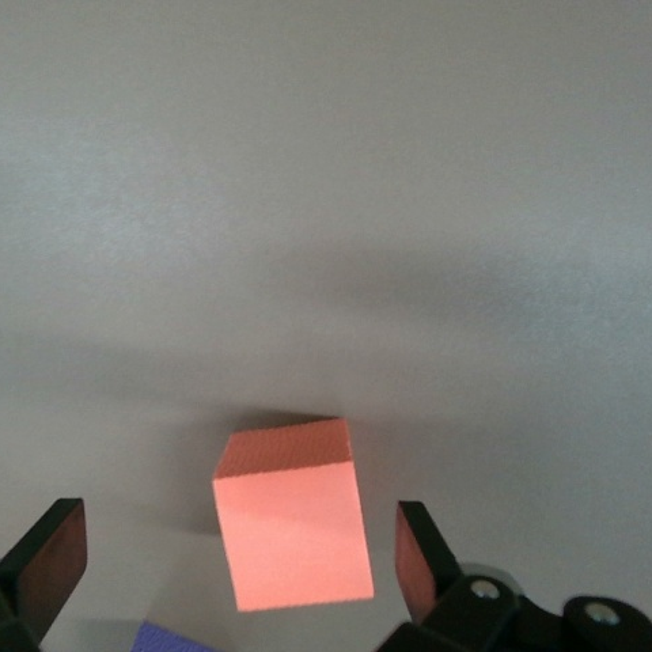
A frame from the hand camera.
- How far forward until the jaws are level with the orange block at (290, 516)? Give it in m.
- 0.053 m
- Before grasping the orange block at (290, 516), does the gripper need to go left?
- no
